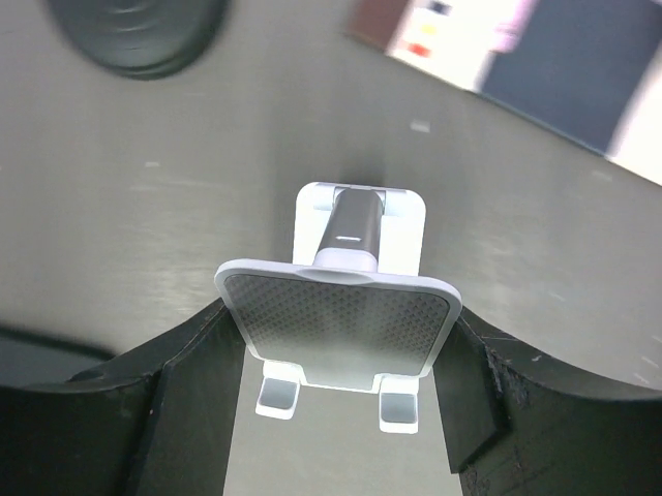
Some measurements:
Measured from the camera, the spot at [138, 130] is 25.3 centimetres away.
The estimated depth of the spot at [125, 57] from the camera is 23.4 centimetres.
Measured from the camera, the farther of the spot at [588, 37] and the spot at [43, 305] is the spot at [43, 305].
